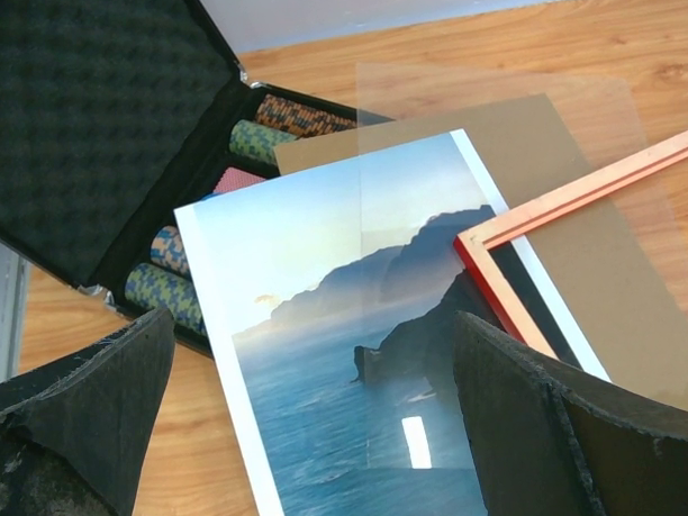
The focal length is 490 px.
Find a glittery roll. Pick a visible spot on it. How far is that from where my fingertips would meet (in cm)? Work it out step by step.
Where the fingertips would meet: at (309, 321), depth ≈ 14.9 cm
Glittery roll: at (283, 114), depth ≈ 51.9 cm
Forward = object depth - fingertip depth = 51.9 - 14.9 = 37.0 cm
Right of the fingertips ≈ -3.1 cm
Down from the fingertips ≈ -17.8 cm
Straight-line distance = sqrt(forward^2 + right^2 + down^2) = sqrt(37.0^2 + (-3.1)^2 + (-17.8)^2) = 41.2 cm
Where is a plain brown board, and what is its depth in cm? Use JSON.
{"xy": [654, 358], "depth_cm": 40.4}
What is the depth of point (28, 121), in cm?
38.5
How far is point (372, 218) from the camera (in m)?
0.447
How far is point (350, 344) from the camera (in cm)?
39.9
